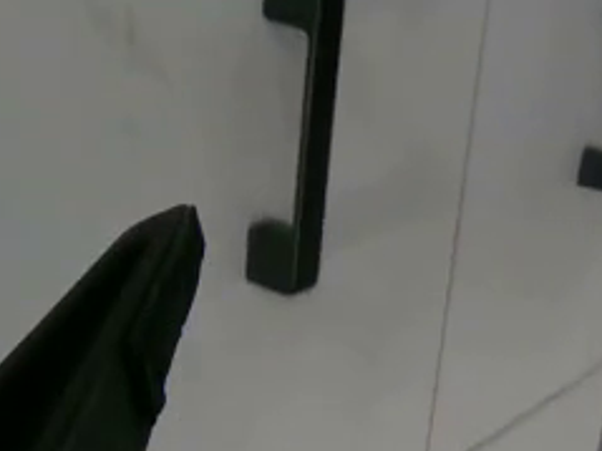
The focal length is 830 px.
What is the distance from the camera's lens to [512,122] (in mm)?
336

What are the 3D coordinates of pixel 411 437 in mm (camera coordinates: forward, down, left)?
(352, 93, -49)

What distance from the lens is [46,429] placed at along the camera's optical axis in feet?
0.28

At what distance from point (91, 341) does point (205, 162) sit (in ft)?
0.51

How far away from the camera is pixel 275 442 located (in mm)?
300

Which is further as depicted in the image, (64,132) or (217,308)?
(217,308)

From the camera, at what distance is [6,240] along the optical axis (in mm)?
221

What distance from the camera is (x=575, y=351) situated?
428mm

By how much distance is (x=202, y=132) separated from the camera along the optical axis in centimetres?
24.7

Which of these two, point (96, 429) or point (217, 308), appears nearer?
point (96, 429)

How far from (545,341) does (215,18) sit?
0.813 feet

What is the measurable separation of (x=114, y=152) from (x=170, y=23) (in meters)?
0.04

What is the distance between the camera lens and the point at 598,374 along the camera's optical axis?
45.2 centimetres

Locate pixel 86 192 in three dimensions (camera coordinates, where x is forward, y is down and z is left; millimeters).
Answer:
(231, -8, 55)

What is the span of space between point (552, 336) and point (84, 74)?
0.28 meters

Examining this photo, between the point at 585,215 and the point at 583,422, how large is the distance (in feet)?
0.46

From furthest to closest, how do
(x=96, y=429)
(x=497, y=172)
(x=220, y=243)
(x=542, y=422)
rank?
(x=542, y=422) > (x=497, y=172) > (x=220, y=243) > (x=96, y=429)

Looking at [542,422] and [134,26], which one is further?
[542,422]

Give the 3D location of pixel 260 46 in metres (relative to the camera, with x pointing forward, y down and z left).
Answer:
(0.251, -0.052, 0.011)

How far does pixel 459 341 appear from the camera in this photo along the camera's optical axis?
35.6 cm

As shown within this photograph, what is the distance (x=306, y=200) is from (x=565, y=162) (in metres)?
0.17

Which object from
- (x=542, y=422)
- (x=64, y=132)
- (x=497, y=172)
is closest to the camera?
(x=64, y=132)

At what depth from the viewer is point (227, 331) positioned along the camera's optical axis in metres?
0.27
